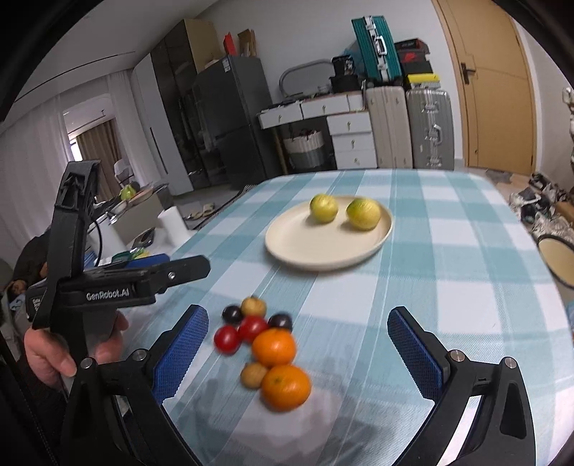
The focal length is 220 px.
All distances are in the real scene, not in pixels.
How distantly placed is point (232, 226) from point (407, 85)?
171.5cm

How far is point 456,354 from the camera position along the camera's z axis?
0.061 m

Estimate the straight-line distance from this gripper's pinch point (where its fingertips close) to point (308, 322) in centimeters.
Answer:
10.6

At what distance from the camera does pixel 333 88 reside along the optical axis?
1.437 m

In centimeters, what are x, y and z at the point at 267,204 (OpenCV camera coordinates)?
(-7.4, -10.5, 52.9)

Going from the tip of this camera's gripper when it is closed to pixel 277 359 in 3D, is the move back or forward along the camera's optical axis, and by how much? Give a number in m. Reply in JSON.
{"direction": "forward", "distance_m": 0.038}

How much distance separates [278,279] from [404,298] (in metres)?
0.164

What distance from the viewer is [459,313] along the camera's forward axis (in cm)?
17.5

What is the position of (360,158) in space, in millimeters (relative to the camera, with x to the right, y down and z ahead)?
(518, -737, 1668)

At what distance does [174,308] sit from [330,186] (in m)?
0.439

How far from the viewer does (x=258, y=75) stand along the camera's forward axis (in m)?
1.775

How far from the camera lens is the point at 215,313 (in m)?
0.267

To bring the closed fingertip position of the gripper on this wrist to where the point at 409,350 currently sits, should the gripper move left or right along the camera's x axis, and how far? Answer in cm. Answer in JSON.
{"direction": "right", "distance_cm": 4.9}

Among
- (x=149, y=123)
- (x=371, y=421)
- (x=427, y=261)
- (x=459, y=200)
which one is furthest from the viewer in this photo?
(x=149, y=123)

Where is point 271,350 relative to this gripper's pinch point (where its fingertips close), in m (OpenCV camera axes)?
(-0.023, 0.049, 0.041)

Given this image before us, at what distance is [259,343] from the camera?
0.579ft

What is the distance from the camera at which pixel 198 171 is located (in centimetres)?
260.8

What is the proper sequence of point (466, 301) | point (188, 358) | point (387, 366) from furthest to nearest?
point (466, 301) > point (387, 366) > point (188, 358)

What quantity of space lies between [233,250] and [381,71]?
1696mm

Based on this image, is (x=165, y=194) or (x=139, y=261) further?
(x=165, y=194)

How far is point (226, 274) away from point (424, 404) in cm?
31.3

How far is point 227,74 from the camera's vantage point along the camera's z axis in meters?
1.521

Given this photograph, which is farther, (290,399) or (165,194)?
(165,194)

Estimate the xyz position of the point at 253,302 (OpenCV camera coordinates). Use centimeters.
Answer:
(-4.8, 6.0, 23.3)

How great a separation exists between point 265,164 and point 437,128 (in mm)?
1602

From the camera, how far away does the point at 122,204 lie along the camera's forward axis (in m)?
1.032

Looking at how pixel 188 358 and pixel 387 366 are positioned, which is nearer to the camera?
pixel 188 358
